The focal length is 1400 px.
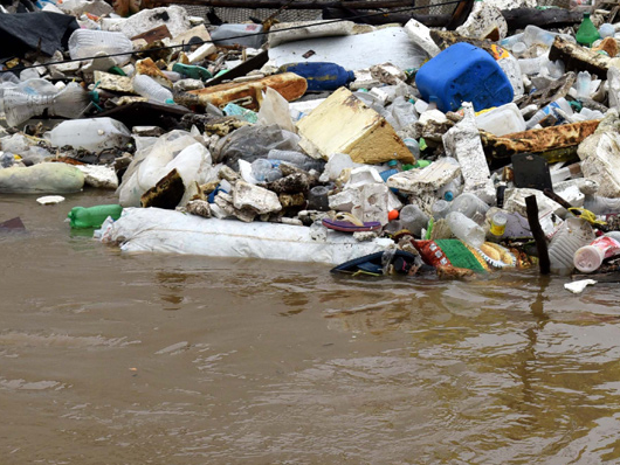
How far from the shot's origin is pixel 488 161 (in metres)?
7.35

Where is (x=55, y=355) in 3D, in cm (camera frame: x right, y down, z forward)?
(-95, 46, 542)

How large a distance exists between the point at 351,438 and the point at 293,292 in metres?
1.35

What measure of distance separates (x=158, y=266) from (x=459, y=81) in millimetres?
2410

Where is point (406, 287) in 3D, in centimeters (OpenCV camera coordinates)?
(42, 24, 617)

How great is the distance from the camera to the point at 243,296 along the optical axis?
6.05m

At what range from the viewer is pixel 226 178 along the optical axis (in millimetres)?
7058

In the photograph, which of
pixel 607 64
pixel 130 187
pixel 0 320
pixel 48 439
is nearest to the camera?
pixel 48 439

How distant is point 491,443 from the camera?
484 cm

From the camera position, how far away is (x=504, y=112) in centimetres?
765

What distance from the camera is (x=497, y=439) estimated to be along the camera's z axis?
4.86 metres

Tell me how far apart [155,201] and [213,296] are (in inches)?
41.9

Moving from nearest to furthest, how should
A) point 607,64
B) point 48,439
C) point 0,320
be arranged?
point 48,439, point 0,320, point 607,64

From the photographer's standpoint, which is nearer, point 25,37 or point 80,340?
point 80,340

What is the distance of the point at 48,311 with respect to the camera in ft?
19.1

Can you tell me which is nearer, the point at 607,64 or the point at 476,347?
the point at 476,347

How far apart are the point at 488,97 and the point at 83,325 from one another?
3.20 meters

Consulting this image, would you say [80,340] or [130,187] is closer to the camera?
[80,340]

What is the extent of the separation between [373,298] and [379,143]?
4.99 feet

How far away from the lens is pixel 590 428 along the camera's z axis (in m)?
4.96

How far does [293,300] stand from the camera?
19.7ft

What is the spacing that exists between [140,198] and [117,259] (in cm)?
64

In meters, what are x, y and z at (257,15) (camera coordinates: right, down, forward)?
(-0.35, -1.46, 9.47)
